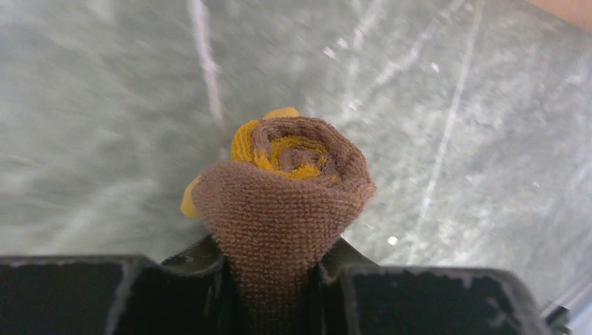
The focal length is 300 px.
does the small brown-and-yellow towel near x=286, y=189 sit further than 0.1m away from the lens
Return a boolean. False
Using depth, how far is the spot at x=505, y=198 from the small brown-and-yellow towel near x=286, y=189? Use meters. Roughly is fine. 0.31m.
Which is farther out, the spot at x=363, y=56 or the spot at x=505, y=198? The spot at x=505, y=198.
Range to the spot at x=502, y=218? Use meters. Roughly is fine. 0.31m.
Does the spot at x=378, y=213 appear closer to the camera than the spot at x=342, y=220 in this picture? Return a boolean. False
